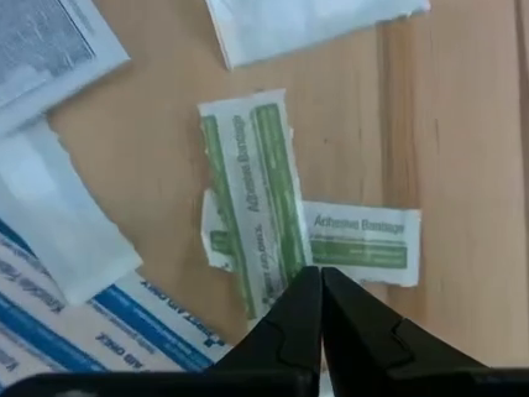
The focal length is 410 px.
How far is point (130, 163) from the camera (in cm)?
10.6
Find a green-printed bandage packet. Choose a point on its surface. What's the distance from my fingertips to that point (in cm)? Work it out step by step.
Where the fingertips would meet: at (329, 290), depth: about 10.9 cm
Green-printed bandage packet: at (245, 123), depth: about 10.9 cm
Ahead = object depth - fingertip depth = 10.9 - 10.9 = 0.0 cm
Right of the fingertips: about -2.3 cm
Down from the fingertips: about -4.5 cm
Distance = sqrt(ahead^2 + right^2 + down^2) = sqrt(0.0^2 + (-2.3)^2 + (-4.5)^2) = 5.1 cm
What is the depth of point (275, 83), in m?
0.110
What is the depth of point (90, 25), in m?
0.103
